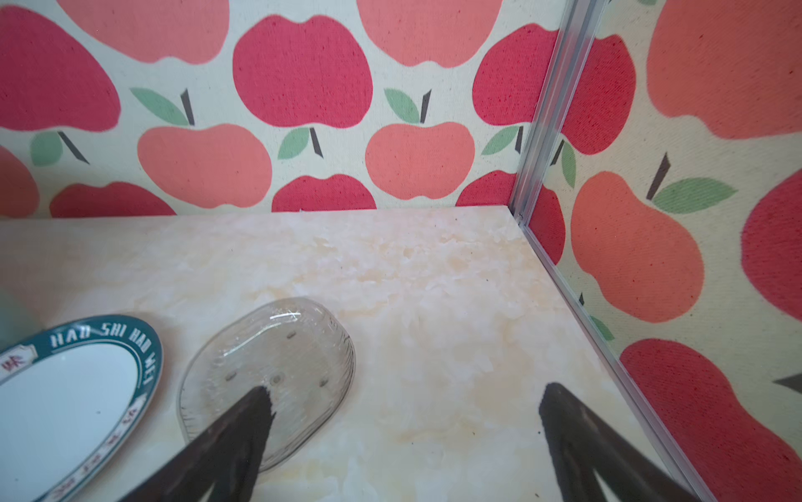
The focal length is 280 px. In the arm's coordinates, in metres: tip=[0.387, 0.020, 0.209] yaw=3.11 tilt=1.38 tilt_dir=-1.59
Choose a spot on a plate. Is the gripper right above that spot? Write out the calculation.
Plate: at (285, 349)
Spot straight below the gripper: below the picture
Error right in the picture ≈ -0.132 m
Error up in the picture ≈ 0.124 m
Picture right, in the arm's axes = (cos(yaw), sin(yaw)) = (cos(3.11), sin(3.11)) = (-1.000, 0.032)
Picture up, in the arm's axes = (-sin(yaw), cos(yaw)) = (-0.032, -1.000)
Move = error right * picture right + error up * picture up = -0.132 * (-1.000, 0.032) + 0.124 * (-0.032, -1.000) = (0.128, -0.128) m
New position = tip + move = (0.387, 0.020) + (0.128, -0.128) = (0.515, -0.108) m
Length of the move = sqrt(0.128^2 + (-0.128)^2) = 0.181 m
Lined up (within 0.02 m)? 0.181 >= 0.02, so no
